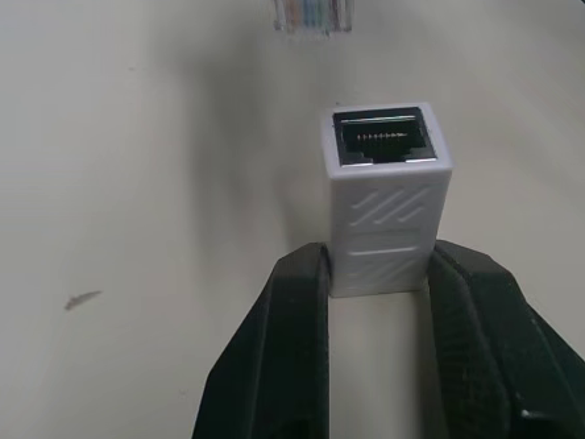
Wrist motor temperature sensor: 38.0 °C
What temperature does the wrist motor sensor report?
38.0 °C
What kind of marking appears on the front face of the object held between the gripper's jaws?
The front face bears raised diagonal ridges.
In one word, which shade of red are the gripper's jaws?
Black.
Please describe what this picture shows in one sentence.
A robotic gripper with two dark jaws holds a small white network coupler with an open socket, while a clear connector with coloured wires is partly visible at the top edge above a pale surface.
The white coupler at (385, 203) is how far from the camera, in centimeters?
approximately 8.6 cm
